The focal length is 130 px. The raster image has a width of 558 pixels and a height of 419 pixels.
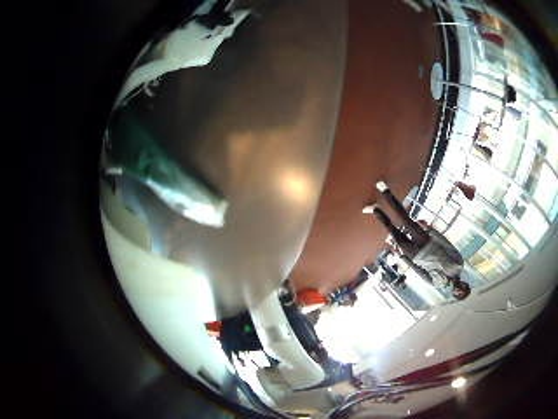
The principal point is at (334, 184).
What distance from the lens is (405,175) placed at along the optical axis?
205.6cm

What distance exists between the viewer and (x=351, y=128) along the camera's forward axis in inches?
40.17

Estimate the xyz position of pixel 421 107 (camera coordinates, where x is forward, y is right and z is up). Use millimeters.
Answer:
(1388, 1154, 1037)

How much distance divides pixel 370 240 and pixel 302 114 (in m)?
3.068

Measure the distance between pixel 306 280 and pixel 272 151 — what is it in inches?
112.84

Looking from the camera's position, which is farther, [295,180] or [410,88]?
[410,88]

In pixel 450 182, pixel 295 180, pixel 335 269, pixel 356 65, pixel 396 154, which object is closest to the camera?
pixel 295 180

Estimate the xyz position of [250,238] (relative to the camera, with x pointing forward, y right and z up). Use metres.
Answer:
(0.085, -0.065, -0.041)

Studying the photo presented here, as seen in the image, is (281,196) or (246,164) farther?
(281,196)

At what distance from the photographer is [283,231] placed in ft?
0.327

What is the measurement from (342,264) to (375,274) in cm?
251.5

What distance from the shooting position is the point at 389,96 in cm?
105.0

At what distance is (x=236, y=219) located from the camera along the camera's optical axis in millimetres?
72

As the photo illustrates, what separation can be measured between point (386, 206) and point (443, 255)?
1.333 meters

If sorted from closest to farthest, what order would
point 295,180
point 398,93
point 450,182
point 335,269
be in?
point 295,180 < point 398,93 < point 450,182 < point 335,269

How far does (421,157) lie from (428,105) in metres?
0.963

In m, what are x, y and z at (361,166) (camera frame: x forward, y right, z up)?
(1.331, 0.277, 0.186)

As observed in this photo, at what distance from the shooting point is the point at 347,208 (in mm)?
1592

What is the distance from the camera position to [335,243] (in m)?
1.917

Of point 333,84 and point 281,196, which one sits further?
point 281,196

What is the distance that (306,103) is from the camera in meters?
0.062

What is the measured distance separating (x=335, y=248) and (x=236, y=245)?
2.186 m

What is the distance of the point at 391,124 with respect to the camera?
1.253 meters
